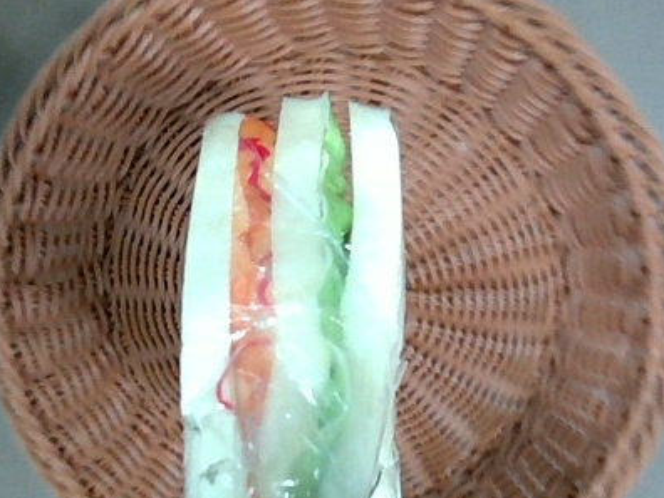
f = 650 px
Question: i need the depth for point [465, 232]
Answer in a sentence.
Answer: The depth at point [465, 232] is 28.9 cm.

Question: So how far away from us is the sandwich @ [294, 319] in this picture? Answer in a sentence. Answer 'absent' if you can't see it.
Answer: From the viewpoint of this photo, the sandwich @ [294, 319] is 12.7 cm away.

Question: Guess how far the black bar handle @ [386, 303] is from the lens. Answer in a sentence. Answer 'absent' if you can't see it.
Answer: absent

